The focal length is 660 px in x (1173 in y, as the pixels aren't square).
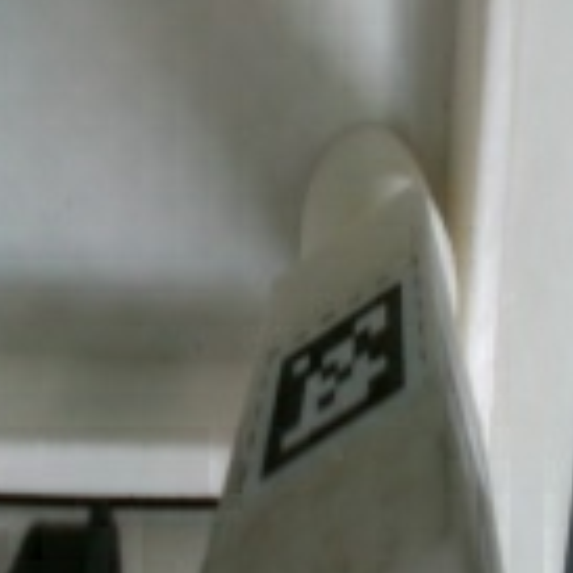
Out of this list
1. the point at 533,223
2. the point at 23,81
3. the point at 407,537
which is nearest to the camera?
the point at 407,537

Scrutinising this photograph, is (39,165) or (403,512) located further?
(39,165)

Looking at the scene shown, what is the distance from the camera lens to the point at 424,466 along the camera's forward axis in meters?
0.07

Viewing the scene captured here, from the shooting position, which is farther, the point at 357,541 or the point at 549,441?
the point at 549,441

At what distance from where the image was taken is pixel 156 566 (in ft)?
0.50

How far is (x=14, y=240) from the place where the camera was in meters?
0.16

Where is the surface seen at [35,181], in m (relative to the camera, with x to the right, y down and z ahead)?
(-0.058, -0.014, 0.161)

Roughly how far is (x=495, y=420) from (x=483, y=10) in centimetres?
5.1

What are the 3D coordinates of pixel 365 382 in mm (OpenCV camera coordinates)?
(10, 7, 87)

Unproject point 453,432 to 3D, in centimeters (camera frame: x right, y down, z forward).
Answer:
(1.8, 0.9, 7.2)

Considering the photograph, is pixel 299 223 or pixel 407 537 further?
pixel 299 223

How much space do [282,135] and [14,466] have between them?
0.07 metres

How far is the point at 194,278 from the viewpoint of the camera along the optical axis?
166 mm

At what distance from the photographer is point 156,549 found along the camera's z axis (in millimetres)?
154

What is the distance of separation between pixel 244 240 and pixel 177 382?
0.03 meters

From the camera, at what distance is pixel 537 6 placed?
0.13 meters

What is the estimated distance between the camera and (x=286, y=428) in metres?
0.09

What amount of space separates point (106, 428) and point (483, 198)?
3.38 inches

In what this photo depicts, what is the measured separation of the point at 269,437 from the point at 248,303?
0.07 m

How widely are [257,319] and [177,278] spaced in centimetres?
2.0

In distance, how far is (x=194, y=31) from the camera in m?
0.15

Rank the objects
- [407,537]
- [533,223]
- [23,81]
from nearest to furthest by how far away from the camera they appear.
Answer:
[407,537] → [533,223] → [23,81]

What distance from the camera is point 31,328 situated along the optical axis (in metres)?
0.17
